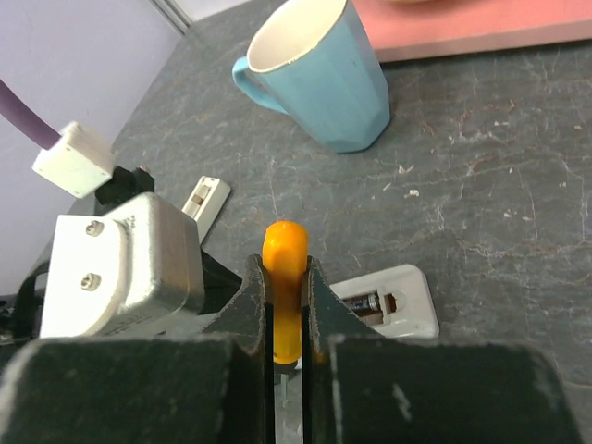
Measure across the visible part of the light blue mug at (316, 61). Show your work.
True size ≈ 12.0 cm
Endpoints: (263, 24), (389, 112)
Apparent size = √((389 - 263)² + (112 - 24)²) = 154 px
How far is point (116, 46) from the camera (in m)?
0.715
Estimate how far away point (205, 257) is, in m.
0.225
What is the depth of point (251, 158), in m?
0.399
